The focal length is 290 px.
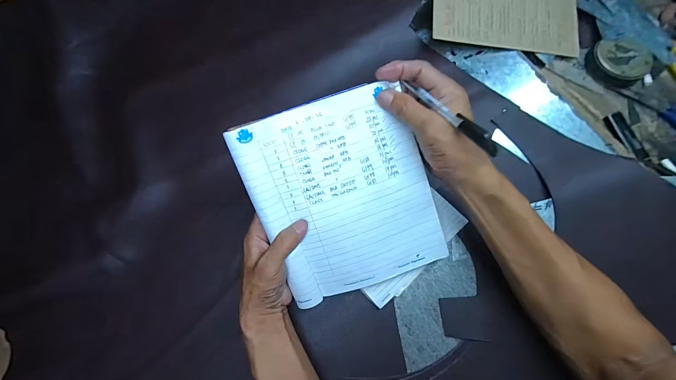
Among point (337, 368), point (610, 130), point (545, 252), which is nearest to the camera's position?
point (545, 252)

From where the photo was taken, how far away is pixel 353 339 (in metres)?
0.352

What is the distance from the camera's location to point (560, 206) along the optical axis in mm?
370

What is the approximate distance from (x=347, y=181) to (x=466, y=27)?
12.36 inches

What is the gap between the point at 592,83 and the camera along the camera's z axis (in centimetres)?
43.8

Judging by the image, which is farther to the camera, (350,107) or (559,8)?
(559,8)

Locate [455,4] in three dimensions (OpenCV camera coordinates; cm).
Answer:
(17.2, -27.0, 42.7)

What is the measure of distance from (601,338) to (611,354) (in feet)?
0.052

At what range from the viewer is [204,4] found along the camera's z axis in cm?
45.7

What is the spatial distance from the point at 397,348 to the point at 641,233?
32.7 cm

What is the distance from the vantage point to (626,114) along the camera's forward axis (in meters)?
0.423

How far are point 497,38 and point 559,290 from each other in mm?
353

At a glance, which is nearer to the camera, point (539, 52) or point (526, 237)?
point (526, 237)

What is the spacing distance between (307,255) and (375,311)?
116 millimetres

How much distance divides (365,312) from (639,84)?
0.515 metres

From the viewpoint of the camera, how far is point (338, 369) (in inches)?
13.38

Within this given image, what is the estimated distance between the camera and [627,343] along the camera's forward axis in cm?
25.4

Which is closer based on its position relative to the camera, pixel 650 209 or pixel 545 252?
pixel 545 252

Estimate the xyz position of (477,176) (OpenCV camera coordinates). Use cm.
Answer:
(13.5, -1.3, 28.3)

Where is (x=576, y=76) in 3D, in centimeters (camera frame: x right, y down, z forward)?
(36.2, -17.2, 44.5)

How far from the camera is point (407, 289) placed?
0.364m

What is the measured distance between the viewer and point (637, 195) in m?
0.358

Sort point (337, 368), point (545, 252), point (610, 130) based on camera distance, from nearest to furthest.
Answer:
point (545, 252) → point (337, 368) → point (610, 130)
